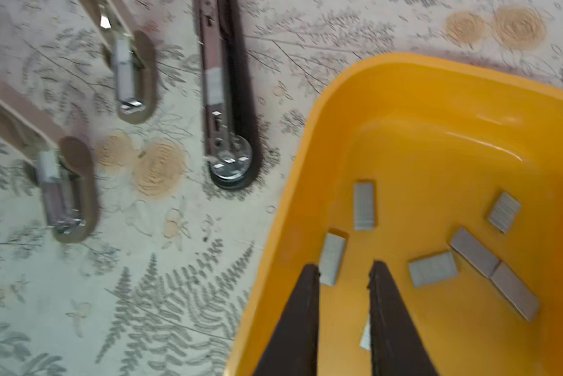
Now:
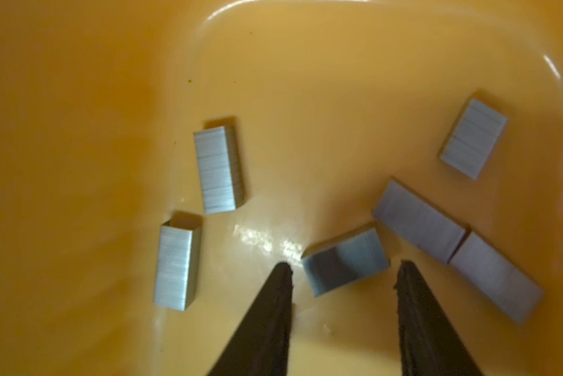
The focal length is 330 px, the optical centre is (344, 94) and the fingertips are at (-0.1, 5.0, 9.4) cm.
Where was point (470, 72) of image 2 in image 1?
[501, 178]
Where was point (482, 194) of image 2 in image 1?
[509, 242]
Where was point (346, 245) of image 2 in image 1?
[434, 259]
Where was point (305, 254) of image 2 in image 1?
[410, 262]
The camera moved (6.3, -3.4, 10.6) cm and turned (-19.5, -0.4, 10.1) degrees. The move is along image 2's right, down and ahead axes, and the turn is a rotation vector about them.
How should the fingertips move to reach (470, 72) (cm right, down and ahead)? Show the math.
Same point in image 1: (501, 178)
Lens distortion: small, but non-square pixels can throw off triangulation
Estimated depth ≈ 10.7 cm
Right of the camera = (x - centre x) * depth / focal length = (470 - 344) * 10.7 / 330 = 4.1 cm
Down from the camera = (y - centre y) * depth / focal length = (72 - 94) * 10.7 / 330 = -0.7 cm
Offset = (right, down, depth) - fingertips = (4.1, -0.7, 10.7) - (-0.1, 5.0, 9.4) = (4.2, -5.7, 1.3) cm
Between the fingers? no
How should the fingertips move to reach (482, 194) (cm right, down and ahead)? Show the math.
Same point in image 1: (509, 242)
Lens distortion: small
Corrected for the turn = (509, 242) rotated by (19.5, 0.4, -10.1) degrees = (512, 93)
Shift in y = 93 - 194 = -101 px
Pixels from centre = 93 - 94 = -1 px
Depth = (focal length * move down - pixels from centre * move ahead) / shift = (330 * (-3.4) - (-1) * 10.6) / (-101) = (-1122 - (-10.6)) / (-101) = -1111.4 / (-101) = 11.0 cm
Right of the camera ≈ 4.6 cm
Down from the camera ≈ 3.1 cm
Offset = (right, down, depth) - fingertips = (4.6, 3.1, 11.0) - (-0.1, 5.0, 9.4) = (4.7, -1.9, 1.6) cm
Between the fingers? no
